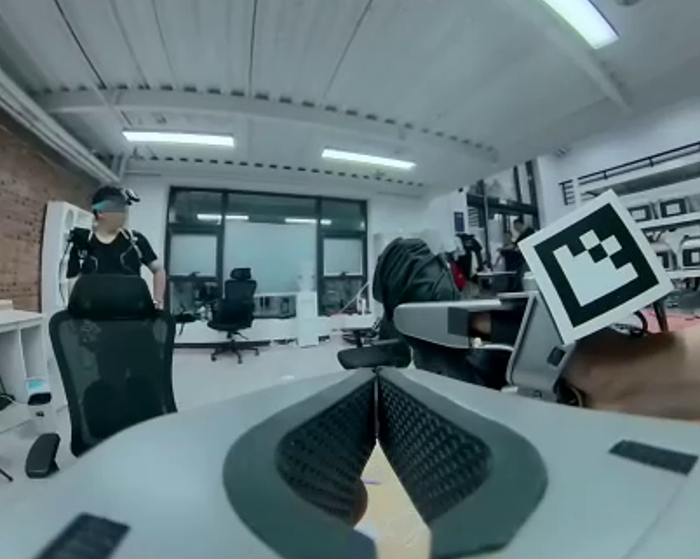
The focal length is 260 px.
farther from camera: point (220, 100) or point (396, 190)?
I'd go with point (396, 190).
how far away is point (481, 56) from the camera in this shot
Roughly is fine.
Estimated at 1.5 metres.
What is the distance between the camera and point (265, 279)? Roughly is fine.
About 4.5 metres.
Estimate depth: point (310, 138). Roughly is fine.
Roughly 3.1 metres.
